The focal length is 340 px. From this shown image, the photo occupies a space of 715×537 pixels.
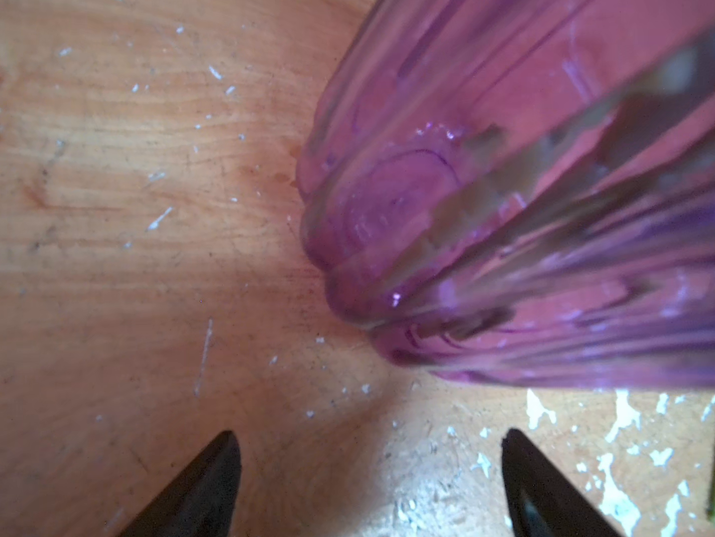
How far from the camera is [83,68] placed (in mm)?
110

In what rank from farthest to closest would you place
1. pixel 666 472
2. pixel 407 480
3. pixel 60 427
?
pixel 666 472 → pixel 407 480 → pixel 60 427

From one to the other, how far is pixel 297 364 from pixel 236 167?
2.66 inches

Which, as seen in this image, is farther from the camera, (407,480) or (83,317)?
(407,480)

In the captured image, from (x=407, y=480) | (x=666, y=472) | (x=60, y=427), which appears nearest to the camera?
(x=60, y=427)

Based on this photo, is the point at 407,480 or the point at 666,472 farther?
the point at 666,472

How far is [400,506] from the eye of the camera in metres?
0.121

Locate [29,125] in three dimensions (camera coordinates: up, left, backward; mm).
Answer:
(41, 99, -104)

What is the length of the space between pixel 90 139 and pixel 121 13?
4.4 cm

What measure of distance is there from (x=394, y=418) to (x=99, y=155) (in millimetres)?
128

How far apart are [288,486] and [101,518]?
5.1 cm

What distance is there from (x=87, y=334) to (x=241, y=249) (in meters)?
0.048

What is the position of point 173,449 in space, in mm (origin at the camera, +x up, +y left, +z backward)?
(-50, 55, -105)

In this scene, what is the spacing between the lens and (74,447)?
9.8 centimetres

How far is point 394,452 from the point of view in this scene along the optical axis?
12.2 cm

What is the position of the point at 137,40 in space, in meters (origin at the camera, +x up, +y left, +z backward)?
(0.073, 0.075, -0.115)

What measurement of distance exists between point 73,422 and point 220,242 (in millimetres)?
61

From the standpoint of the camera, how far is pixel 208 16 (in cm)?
12.2

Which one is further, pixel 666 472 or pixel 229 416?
pixel 666 472

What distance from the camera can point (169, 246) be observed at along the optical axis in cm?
11.1

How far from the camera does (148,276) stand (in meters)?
0.108

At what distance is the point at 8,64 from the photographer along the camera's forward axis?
10.4 centimetres

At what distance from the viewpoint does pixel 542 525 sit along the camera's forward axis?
0.252 feet
